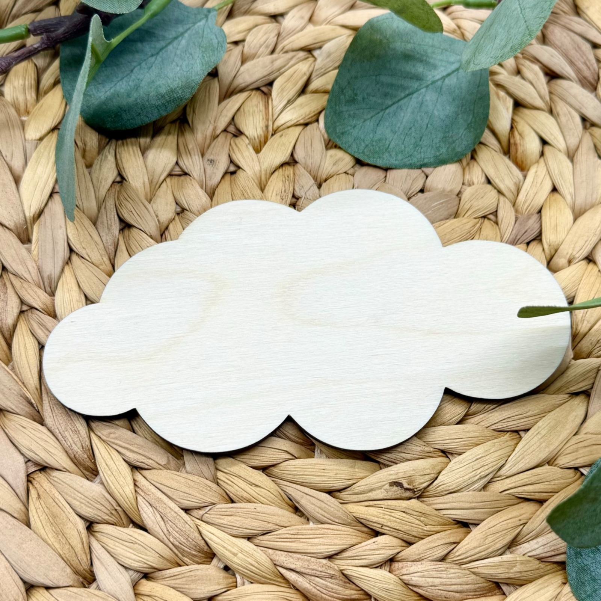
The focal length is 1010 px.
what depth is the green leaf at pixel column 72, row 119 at 10.7 inches.
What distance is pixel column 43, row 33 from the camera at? 12.4 inches.
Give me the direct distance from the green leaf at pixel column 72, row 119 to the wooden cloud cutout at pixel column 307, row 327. 3.4 inches.
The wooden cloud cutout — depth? 11.3 inches.
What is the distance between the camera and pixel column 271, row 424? 11.0 inches.
